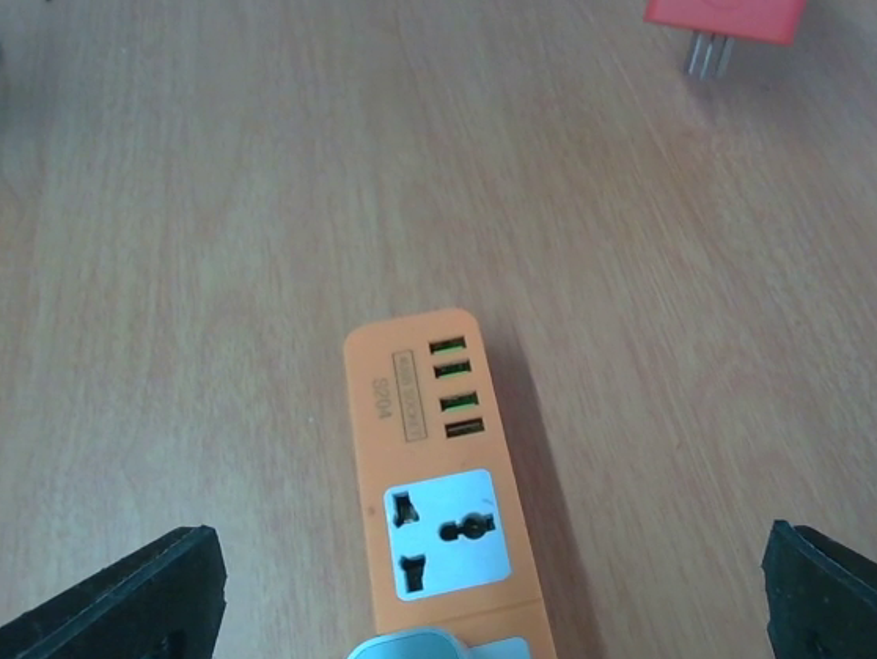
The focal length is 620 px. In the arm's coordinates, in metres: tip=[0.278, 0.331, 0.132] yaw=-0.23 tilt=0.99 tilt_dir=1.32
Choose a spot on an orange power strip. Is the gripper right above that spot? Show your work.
Orange power strip: pixel (455, 573)
Where the gripper would land: (483, 625)
Gap right in the picture ≈ -0.009 m
Gap up in the picture ≈ 0.014 m
Picture right, in the arm's axes = (cos(yaw), sin(yaw)) = (cos(-0.23), sin(-0.23)) = (0.974, -0.228)
Picture up, in the arm's axes = (-sin(yaw), cos(yaw)) = (0.228, 0.974)
Move = gap right × picture right + gap up × picture up = -0.009 × (0.974, -0.228) + 0.014 × (0.228, 0.974) = (-0.006, 0.016) m
New position = tip + move = (0.278, 0.331) + (-0.006, 0.016) = (0.272, 0.347) m
Distance to move = √((-0.006)² + 0.016²) = 0.017 m
Lined up (within 0.02 m)? 0.017 < 0.02, so yes
